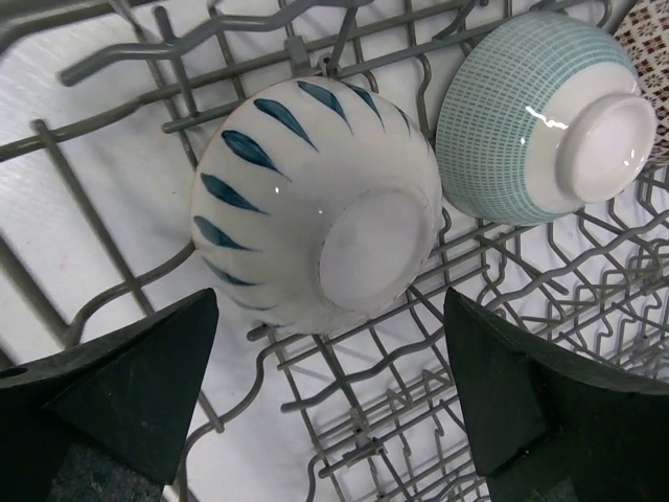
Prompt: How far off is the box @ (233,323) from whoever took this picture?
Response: not found

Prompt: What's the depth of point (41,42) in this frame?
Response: 148 millimetres

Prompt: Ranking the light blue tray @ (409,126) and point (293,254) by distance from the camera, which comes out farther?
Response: not visible

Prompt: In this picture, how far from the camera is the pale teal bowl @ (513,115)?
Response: 182 millimetres

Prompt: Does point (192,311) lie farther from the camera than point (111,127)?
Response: nope

